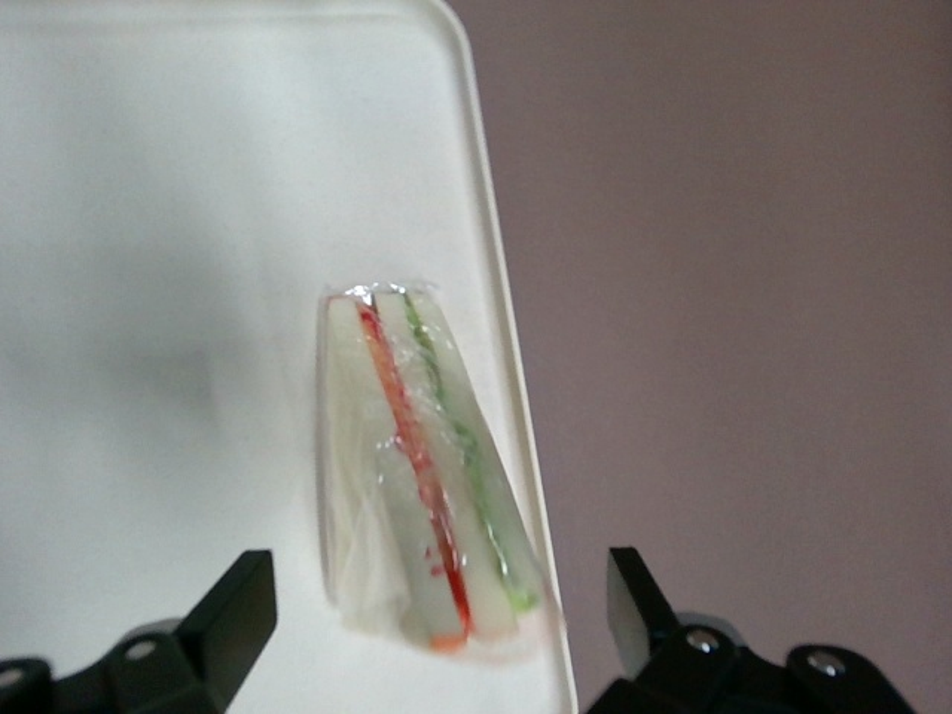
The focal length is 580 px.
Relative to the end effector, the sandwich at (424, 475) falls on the left.
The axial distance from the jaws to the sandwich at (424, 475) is 70 millimetres.
